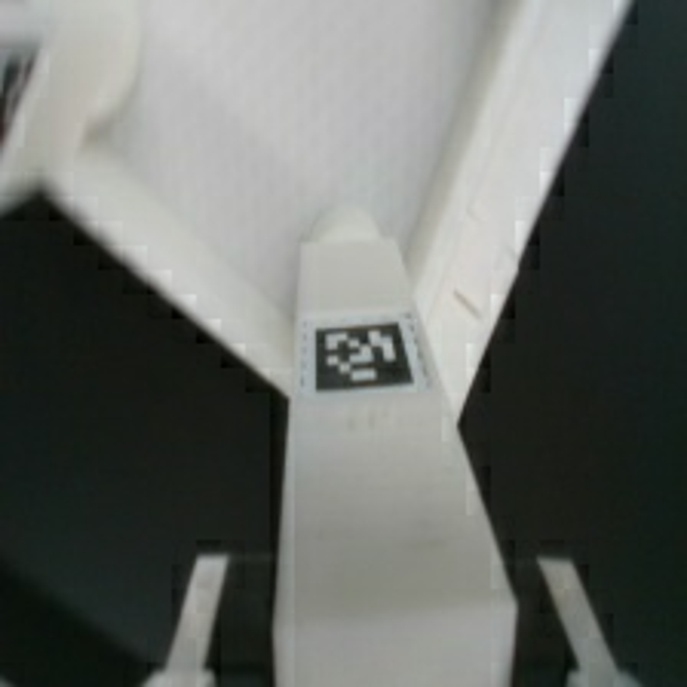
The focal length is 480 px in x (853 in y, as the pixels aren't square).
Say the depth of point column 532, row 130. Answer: Point column 532, row 130 is at a depth of 157 millimeters.
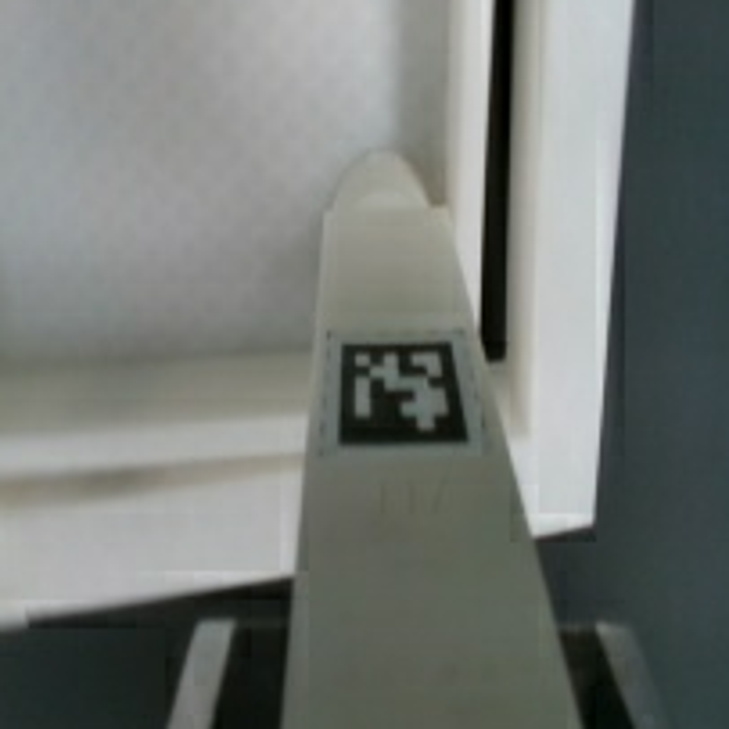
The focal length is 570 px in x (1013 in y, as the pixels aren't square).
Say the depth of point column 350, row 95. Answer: Point column 350, row 95 is at a depth of 162 millimeters.
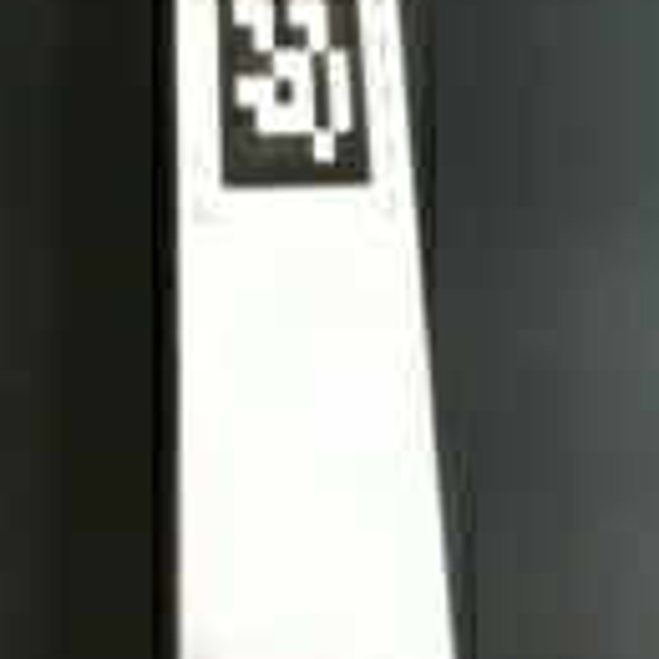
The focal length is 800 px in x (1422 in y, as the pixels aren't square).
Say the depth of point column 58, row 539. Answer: Point column 58, row 539 is at a depth of 122 millimeters.
